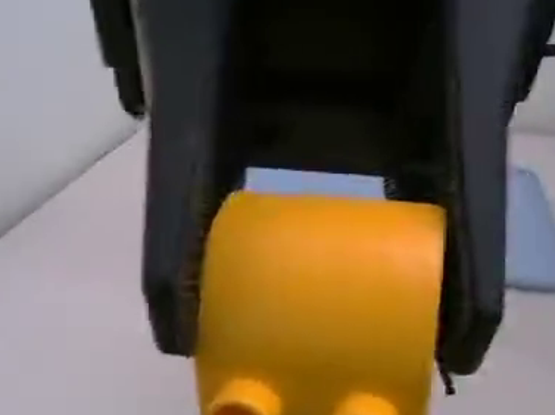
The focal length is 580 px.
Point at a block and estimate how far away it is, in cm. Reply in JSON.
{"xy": [321, 343], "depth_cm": 7.0}
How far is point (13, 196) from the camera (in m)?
0.58
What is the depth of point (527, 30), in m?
0.09
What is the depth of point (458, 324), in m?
0.07
